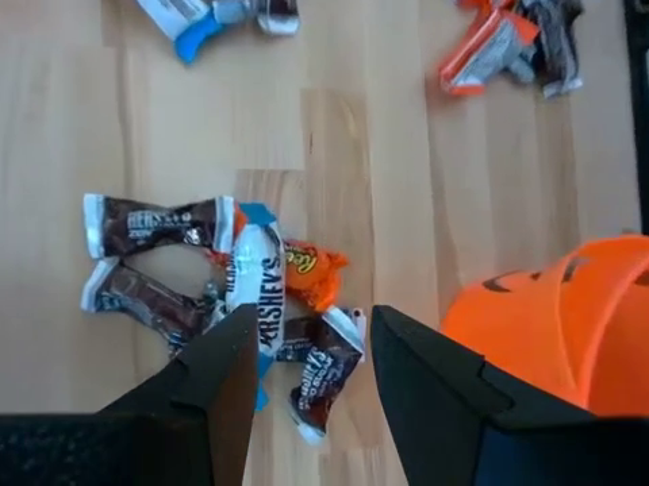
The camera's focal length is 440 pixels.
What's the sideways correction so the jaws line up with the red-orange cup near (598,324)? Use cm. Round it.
Close to 11 centimeters right.
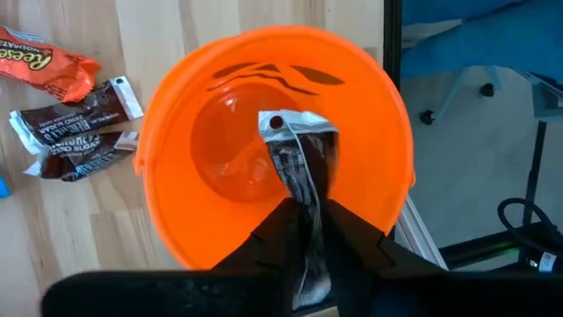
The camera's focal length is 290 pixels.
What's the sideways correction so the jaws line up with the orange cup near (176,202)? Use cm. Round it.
Close to 7 centimeters left.
